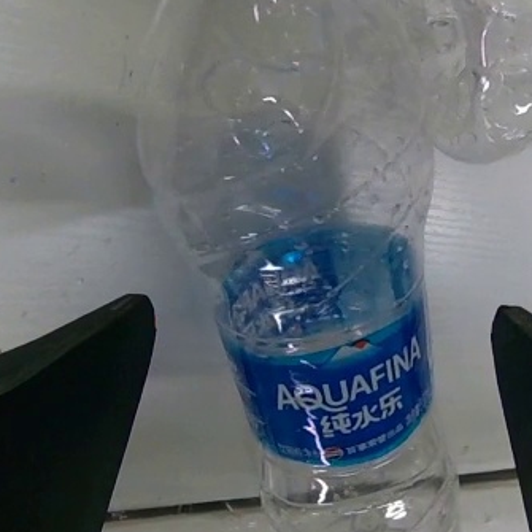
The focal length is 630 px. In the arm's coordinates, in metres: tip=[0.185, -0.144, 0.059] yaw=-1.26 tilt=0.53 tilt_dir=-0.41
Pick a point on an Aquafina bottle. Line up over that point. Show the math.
Aquafina bottle: at (329, 381)
Spot straight below the gripper: (319, 313)
Gap right in the image ≈ -0.002 m
Gap up in the image ≈ -0.012 m
Image right, in the arm's axes = (cos(yaw), sin(yaw)) = (cos(-1.26), sin(-1.26)) = (0.306, -0.952)
Image up, in the arm's axes = (-sin(yaw), cos(yaw)) = (0.952, 0.306)
Move = gap right × image right + gap up × image up = -0.002 × (0.306, -0.952) + (-0.012) × (0.952, 0.306) = (-0.012, -0.002) m
Target = tip + move = (0.185, -0.144) + (-0.012, -0.002) = (0.173, -0.146) m
Length of the move = √((-0.012)² + (-0.002)²) = 0.012 m
Lined up before the move (within 0.02 m)? 0.012 < 0.02, so yes
